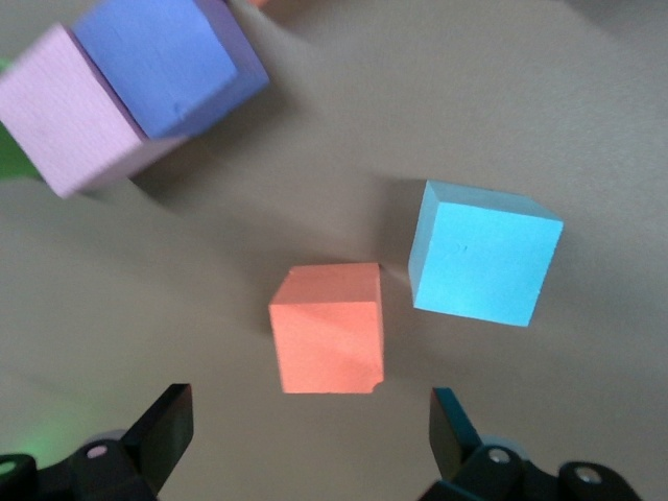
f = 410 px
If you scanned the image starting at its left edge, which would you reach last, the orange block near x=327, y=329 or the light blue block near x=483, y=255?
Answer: The light blue block
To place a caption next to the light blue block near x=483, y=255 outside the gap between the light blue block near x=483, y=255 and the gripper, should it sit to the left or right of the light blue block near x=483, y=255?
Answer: Right
